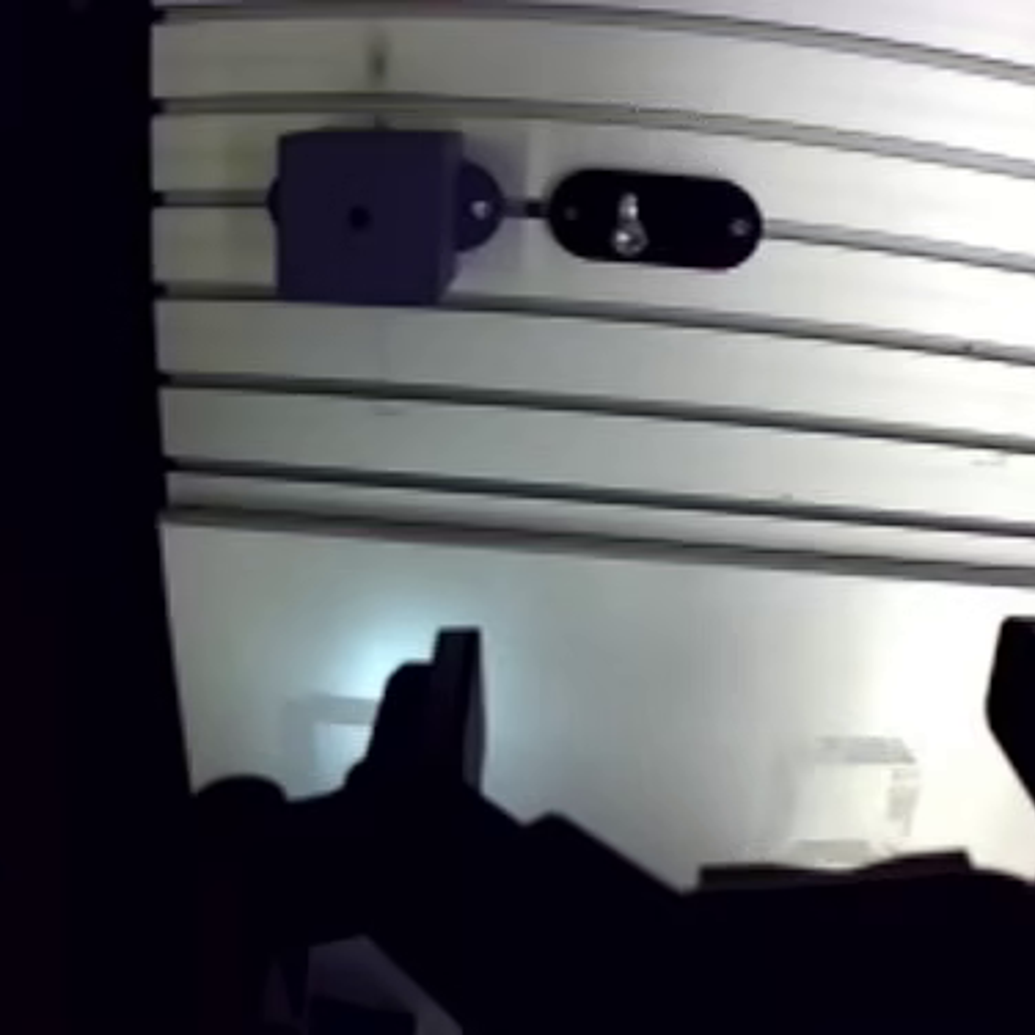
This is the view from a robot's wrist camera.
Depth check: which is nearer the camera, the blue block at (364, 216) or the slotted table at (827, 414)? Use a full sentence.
In the depth comparison of the blue block at (364, 216) and the slotted table at (827, 414), the closer one is the blue block.
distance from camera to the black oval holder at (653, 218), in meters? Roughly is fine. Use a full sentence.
Measured from the camera, the black oval holder at (653, 218) is 0.50 m away.
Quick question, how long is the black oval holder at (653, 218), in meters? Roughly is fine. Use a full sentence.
A ruler laid along the black oval holder at (653, 218) would read about 0.11 m.
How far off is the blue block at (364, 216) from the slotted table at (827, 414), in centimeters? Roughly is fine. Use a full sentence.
The blue block at (364, 216) lies at a distance from the slotted table at (827, 414) of about 26 cm.
